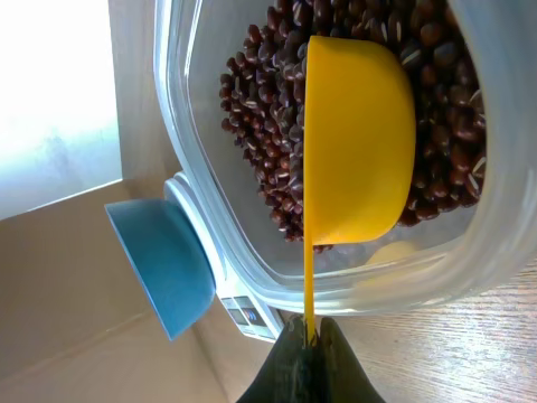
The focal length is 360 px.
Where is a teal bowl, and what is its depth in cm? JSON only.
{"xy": [150, 223], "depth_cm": 36.1}
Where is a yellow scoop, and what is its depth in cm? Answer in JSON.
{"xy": [359, 115], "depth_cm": 9.0}
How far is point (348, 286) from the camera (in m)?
0.10
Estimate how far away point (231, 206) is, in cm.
17.6
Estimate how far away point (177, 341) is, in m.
1.12
